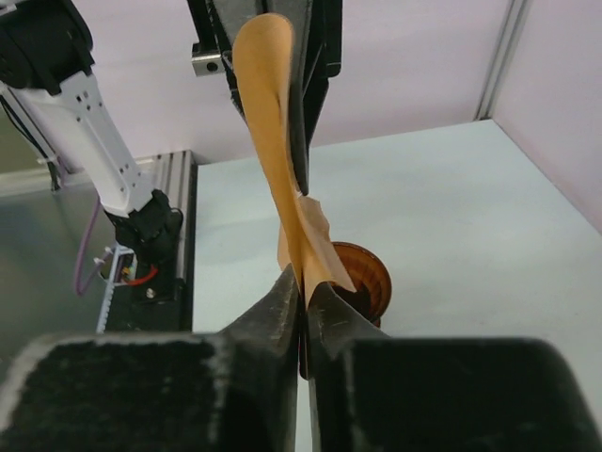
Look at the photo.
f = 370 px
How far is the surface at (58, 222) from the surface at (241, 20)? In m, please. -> 0.769m or so.
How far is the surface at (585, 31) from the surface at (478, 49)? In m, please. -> 0.214m or so.
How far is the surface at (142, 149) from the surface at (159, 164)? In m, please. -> 0.052m or so.
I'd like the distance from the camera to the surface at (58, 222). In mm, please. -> Approximately 742mm.
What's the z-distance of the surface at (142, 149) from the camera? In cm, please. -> 83.9cm.
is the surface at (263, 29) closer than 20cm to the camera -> yep
